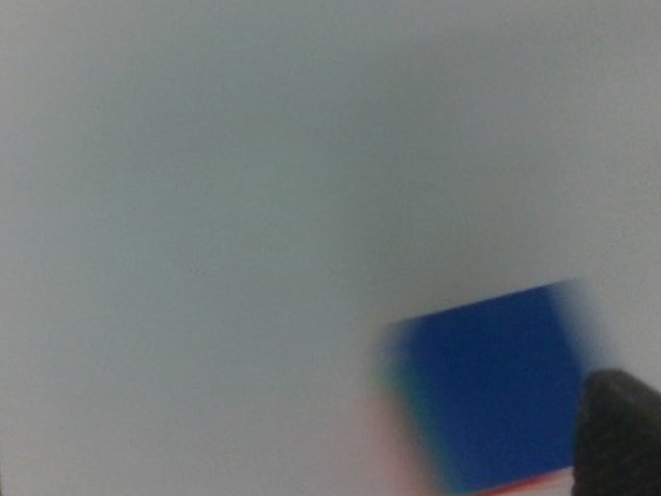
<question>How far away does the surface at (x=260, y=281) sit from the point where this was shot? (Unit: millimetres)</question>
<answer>Maybe 428 millimetres.</answer>
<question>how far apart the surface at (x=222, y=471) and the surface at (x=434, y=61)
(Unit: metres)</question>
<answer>Just about 0.216 metres.</answer>
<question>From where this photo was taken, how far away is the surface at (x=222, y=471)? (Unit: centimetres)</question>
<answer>Around 40.4 centimetres.</answer>
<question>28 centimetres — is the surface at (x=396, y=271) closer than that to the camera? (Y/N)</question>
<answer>N</answer>
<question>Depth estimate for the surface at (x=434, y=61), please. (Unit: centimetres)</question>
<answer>Looks like 46.1 centimetres.</answer>
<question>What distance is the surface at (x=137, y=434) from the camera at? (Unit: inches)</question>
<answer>Maybe 16.0 inches.</answer>
